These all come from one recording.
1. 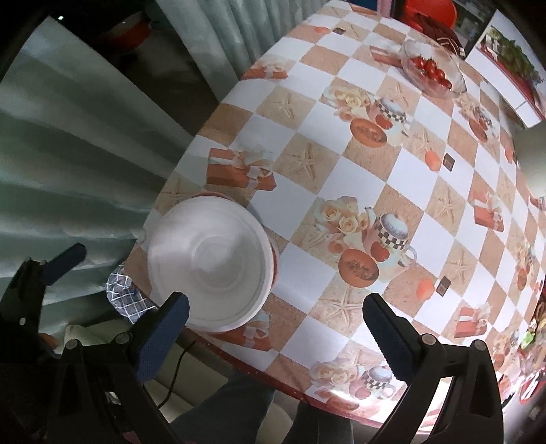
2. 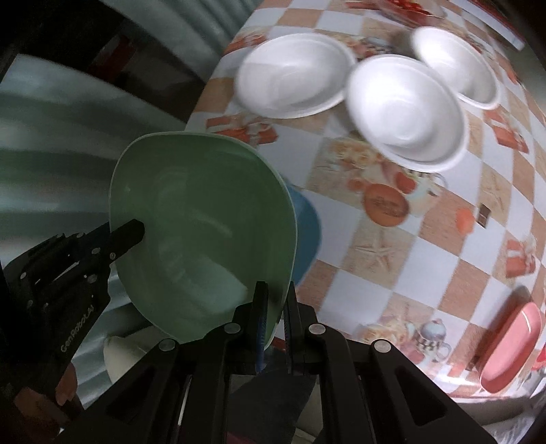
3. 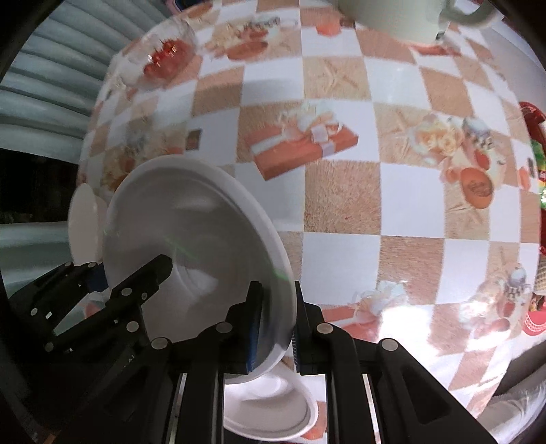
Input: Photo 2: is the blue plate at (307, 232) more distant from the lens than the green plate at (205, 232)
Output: yes
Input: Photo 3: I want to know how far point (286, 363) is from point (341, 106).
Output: 24.9 cm
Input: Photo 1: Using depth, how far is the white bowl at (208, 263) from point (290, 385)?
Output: 19.2 cm
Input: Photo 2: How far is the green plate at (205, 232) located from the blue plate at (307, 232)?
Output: 9.7 cm
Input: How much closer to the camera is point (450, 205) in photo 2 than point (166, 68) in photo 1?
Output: 70.4 cm
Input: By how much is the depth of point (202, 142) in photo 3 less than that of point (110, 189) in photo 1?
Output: 21.0 cm
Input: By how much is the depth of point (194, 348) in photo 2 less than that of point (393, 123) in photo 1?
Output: 15.3 cm
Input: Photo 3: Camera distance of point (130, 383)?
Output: 4.2 cm
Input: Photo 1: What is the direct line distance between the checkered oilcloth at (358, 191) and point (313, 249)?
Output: 8.5 cm
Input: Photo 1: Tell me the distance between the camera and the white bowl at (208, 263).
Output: 23.0 cm
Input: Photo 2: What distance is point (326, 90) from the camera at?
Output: 19.2 cm
